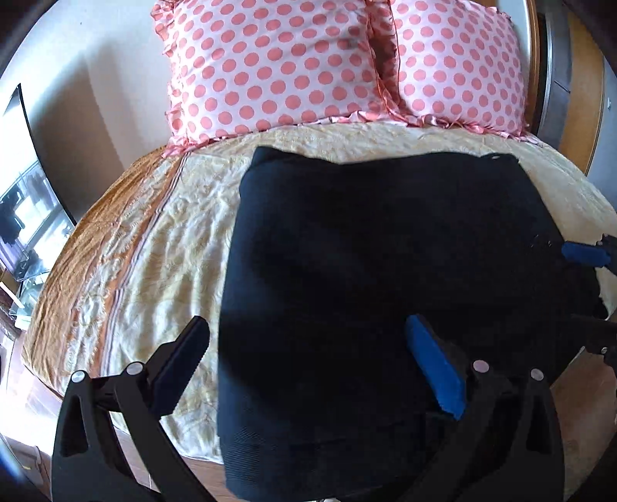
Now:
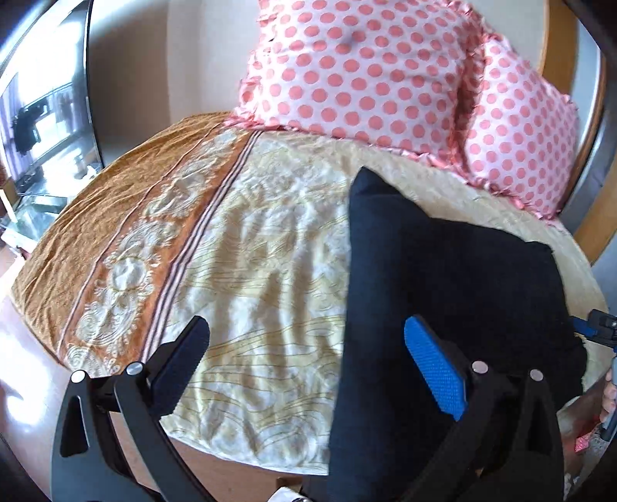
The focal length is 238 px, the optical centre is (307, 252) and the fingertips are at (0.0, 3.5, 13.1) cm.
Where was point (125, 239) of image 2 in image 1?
[88, 284]
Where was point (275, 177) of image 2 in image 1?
[198, 188]
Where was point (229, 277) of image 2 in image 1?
[154, 288]
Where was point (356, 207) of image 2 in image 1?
[242, 187]
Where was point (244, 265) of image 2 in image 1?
[165, 275]
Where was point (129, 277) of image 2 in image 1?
[91, 312]
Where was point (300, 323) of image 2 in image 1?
[207, 312]
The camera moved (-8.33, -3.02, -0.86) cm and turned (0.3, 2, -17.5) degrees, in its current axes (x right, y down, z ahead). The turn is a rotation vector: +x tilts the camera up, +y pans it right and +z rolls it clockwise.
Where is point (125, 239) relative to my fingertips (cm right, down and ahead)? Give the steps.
In image 1: (88, 284)
Lens distortion: too large to triangulate
Depth by eye ≈ 19.1 cm
Right of the camera ≈ -18.6 cm
Down from the camera ≈ -1.3 cm
Offset = (right, down, depth) - fingertips = (-18.6, -1.3, 19.1) - (0.0, 3.5, 13.1) = (-18.6, -4.8, 6.0) cm
Between the fingers? no
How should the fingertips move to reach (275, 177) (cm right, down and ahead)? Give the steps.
In image 1: (198, 188)
Lens distortion: too large to triangulate
Depth by eye ≈ 29.2 cm
Right of the camera ≈ -4.1 cm
Down from the camera ≈ -9.6 cm
Offset = (right, down, depth) - fingertips = (-4.1, -9.6, 29.2) - (0.0, 3.5, 13.1) = (-4.1, -13.1, 16.1) cm
Between the fingers? no
